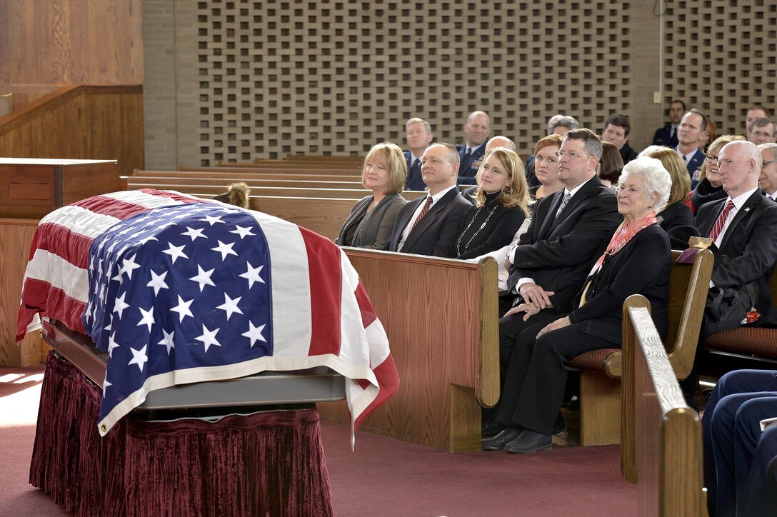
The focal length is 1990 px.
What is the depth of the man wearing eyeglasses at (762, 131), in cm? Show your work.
Endpoints: (747, 132), (776, 132)
Real size ≈ 21.7 cm
Size in pixels = 776 - 747 = 29 px
Depth = focal length * real size / size in pixels = 1990 * 21.7 / 29 = 1489.1 cm
